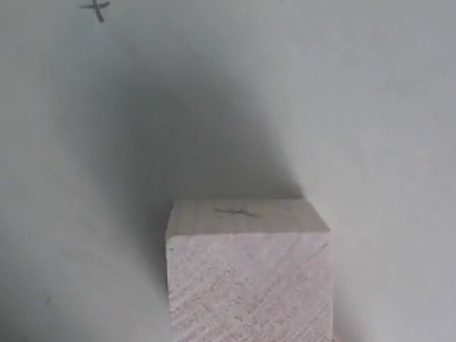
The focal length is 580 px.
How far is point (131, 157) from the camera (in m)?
0.211
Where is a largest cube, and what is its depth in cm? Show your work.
Pixel: (249, 272)
Opposite edges: (169, 293), (332, 290)
Size in the image = √((332 − 169)² + (293 − 290)²) = 163 px
Actual size ≈ 4.8 cm
Distance = focal length × actual size / size in the image = 580 × 4.8 / 163 = 17.1 cm
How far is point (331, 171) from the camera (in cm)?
22.3
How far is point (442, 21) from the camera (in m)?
0.216
